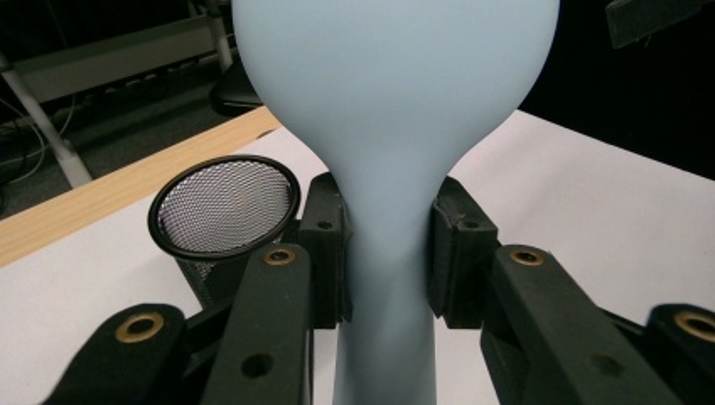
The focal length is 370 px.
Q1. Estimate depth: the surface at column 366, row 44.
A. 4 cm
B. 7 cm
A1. B.

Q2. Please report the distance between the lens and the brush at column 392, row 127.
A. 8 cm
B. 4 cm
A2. A.

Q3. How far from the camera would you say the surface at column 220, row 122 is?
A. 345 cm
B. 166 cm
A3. B.

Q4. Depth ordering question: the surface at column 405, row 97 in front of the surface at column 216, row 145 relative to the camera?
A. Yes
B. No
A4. A.

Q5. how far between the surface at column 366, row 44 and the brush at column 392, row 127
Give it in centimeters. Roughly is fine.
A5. 2 cm

